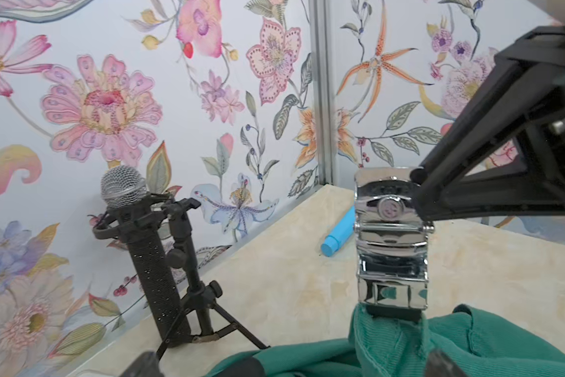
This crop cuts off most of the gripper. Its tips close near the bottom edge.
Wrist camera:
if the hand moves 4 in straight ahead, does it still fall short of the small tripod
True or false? true
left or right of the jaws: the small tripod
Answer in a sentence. To line up with the small tripod, the gripper must shift left.
